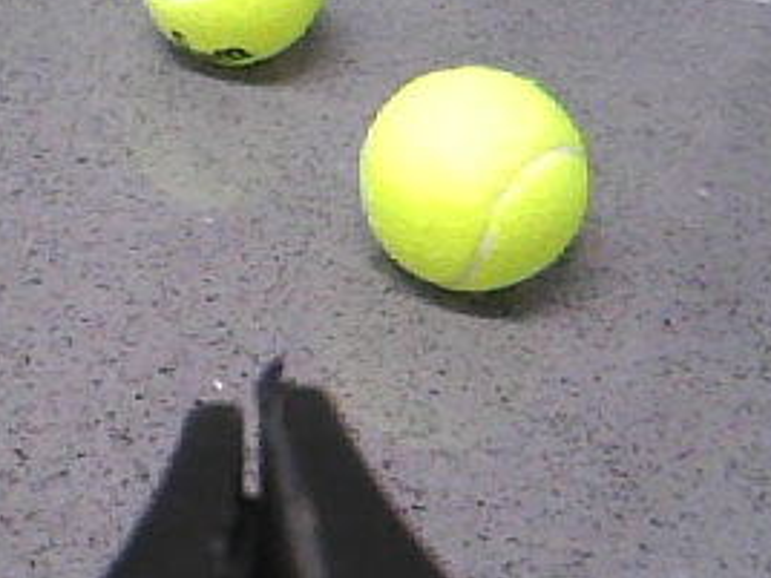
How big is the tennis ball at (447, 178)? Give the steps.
Physical size: about 6.5 cm
Edges: (361, 178), (588, 178)
Size in the image = 588 - 361 = 227 px
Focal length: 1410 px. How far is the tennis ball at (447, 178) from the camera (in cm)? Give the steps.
Distance from the camera = focal length * physical size / size in the image = 1410 * 6.5 / 227 = 40.4 cm
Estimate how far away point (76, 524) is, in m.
0.334
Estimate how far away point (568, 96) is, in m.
0.542
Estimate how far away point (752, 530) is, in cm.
36.1
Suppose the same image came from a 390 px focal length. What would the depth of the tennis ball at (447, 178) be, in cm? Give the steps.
Distance from the camera = focal length * physical size / size in the image = 390 * 6.5 / 227 = 11.2 cm
